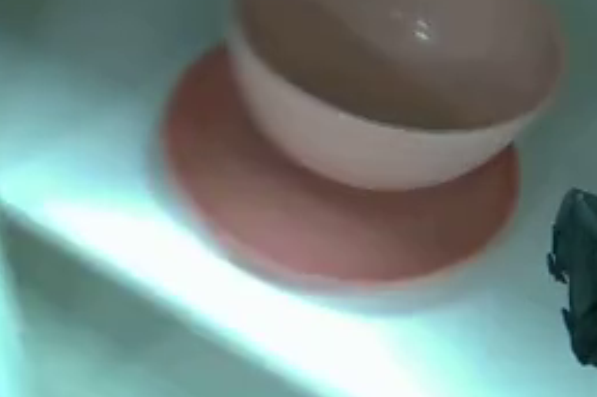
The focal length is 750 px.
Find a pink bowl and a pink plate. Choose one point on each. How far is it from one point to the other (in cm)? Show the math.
Pink bowl: at (395, 45), depth ~ 35.4 cm
Pink plate: at (323, 231), depth ~ 31.6 cm
Difference across the image ~ 9.8 cm
Depth difference = 35.4 - 31.6 = 3.8 cm
Straight-line distance = sqrt(difference across the image**2 + depth difference**2) = sqrt(9.8**2 + 3.8**2) = 10.5 cm
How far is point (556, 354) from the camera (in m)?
0.303
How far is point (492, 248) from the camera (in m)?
0.332
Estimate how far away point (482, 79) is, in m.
0.330
